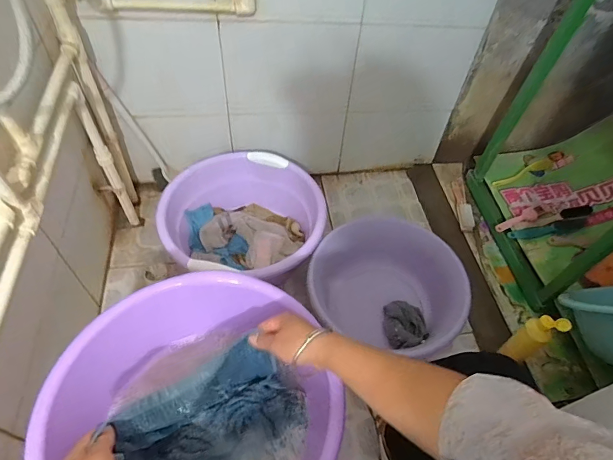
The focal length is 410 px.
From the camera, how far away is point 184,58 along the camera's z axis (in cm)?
95.9

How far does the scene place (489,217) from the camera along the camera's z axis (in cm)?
113.7

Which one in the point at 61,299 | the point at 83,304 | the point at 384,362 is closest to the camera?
the point at 384,362

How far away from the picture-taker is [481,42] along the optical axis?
3.339 ft

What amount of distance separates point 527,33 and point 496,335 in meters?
0.778

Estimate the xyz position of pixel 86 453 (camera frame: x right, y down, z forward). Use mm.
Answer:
(-223, 229, 430)

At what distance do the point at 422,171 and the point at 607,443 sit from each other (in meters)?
1.065

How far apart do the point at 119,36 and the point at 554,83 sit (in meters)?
1.167

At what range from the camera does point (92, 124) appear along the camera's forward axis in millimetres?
896

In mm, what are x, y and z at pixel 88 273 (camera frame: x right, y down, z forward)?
(-478, 98, 934)

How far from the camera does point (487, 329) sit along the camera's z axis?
0.976 meters

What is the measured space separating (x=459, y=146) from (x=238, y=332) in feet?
3.042

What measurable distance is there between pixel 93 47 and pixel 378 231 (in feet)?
2.464

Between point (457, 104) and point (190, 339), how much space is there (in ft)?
3.121

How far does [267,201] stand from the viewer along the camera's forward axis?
1153mm

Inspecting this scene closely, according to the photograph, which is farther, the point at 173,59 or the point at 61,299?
the point at 173,59

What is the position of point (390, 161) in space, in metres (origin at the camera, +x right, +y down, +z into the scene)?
(0.272, -0.217, 1.282)

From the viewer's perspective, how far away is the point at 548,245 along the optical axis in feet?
3.433

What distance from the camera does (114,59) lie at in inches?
36.87

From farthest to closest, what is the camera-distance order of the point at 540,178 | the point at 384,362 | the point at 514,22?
the point at 540,178, the point at 514,22, the point at 384,362

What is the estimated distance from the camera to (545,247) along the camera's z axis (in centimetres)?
104.0

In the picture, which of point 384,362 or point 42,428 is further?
point 42,428

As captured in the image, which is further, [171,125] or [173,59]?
[171,125]
